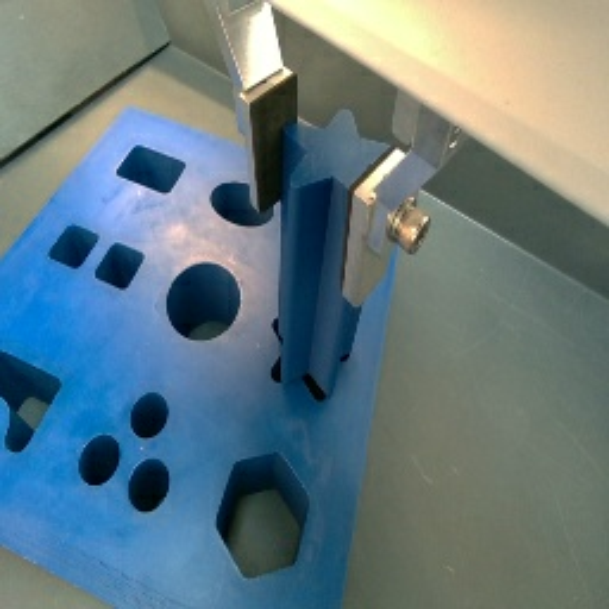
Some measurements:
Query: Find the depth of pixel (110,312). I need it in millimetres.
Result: That's 212 mm.
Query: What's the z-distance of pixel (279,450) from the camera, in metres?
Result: Pixel (279,450) sits about 0.185 m away.
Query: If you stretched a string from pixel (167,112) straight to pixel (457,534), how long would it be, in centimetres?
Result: It comes to 37.4 cm.
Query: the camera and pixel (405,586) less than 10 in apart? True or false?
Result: True.
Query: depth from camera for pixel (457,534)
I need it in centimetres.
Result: 22.4 cm.
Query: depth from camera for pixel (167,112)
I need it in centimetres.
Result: About 37.7 cm.
